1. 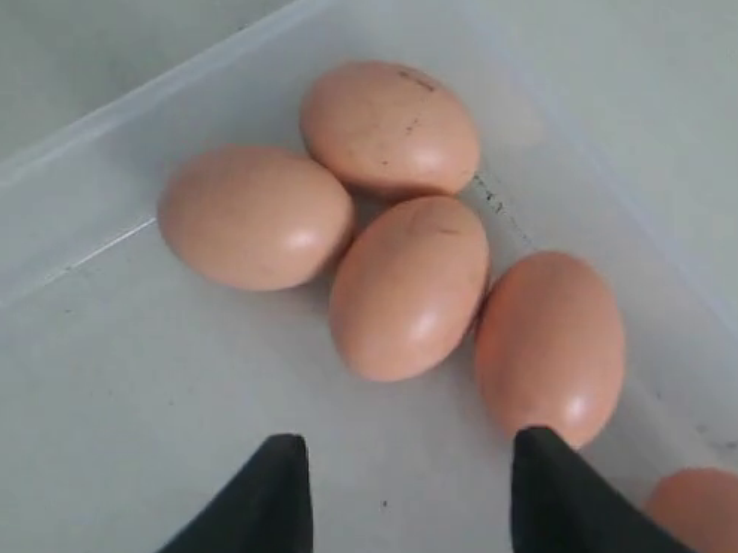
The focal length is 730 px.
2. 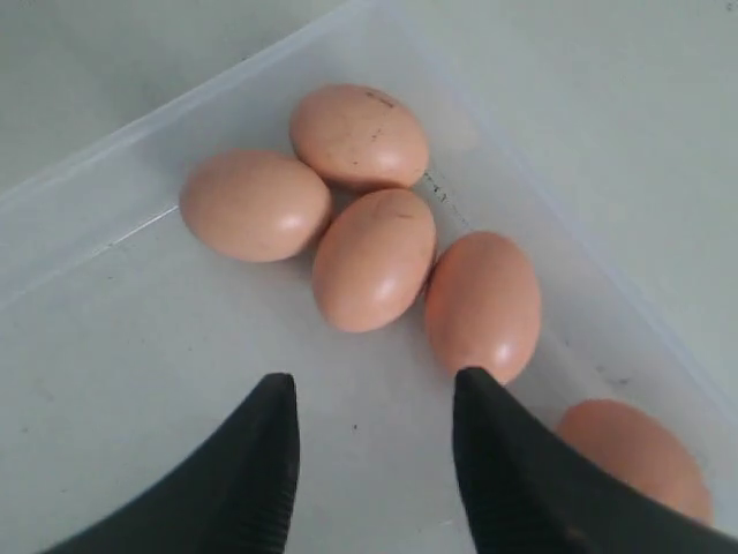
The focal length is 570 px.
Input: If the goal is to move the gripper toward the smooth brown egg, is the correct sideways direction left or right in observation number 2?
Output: right
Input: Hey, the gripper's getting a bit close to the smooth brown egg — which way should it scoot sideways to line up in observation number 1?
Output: right
